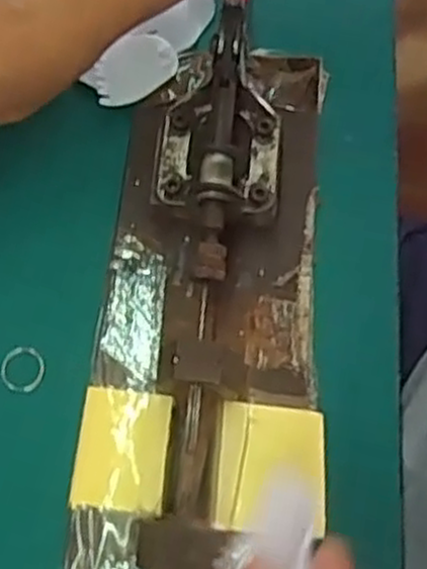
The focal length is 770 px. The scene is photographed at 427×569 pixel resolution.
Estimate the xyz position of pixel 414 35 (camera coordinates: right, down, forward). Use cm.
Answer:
(17.4, -21.5, 66.0)

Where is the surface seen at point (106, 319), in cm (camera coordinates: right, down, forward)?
(-5.2, 1.7, 37.3)

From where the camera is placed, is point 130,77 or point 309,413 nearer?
point 309,413

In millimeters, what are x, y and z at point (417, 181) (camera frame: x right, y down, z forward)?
(183, -95, 711)

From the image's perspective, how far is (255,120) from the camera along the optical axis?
37.5 centimetres

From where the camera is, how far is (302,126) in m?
0.402

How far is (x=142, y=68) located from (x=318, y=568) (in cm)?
26.3

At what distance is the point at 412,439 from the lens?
486 millimetres

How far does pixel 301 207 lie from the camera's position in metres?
0.386

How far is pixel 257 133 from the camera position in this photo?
372 mm

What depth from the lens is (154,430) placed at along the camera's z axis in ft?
1.162

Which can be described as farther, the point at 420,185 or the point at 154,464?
the point at 420,185

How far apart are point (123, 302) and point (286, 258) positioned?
0.082 metres

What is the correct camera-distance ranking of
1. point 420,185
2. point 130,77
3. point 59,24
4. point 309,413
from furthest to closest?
point 420,185 → point 130,77 → point 309,413 → point 59,24

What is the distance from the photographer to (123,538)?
13.58 inches

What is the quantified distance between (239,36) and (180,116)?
1.89 inches

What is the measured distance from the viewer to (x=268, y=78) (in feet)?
1.334

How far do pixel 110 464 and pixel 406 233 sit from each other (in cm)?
33.2

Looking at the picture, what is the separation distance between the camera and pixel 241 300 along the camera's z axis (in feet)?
1.230

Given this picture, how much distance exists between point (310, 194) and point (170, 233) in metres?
0.073

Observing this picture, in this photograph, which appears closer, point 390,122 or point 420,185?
point 390,122

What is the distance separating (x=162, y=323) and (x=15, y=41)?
0.149 m

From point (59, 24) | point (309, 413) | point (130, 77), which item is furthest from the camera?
point (130, 77)
